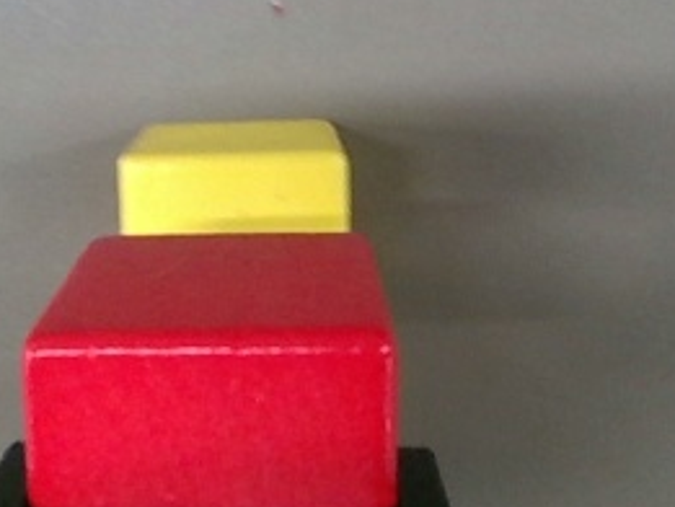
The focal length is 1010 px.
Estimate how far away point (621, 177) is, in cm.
27.1
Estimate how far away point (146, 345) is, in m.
0.133
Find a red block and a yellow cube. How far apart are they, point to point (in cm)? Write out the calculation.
Red block: pixel (210, 433), depth ~ 13.4 cm
Yellow cube: pixel (236, 179), depth ~ 22.3 cm
Gap in the image plane ~ 2.9 cm
Depth gap = 22.3 - 13.4 = 8.9 cm
Straight-line distance = sqrt(gap in the image plane**2 + depth gap**2) = sqrt(2.9**2 + 8.9**2) = 9.4 cm
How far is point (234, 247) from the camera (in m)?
0.175
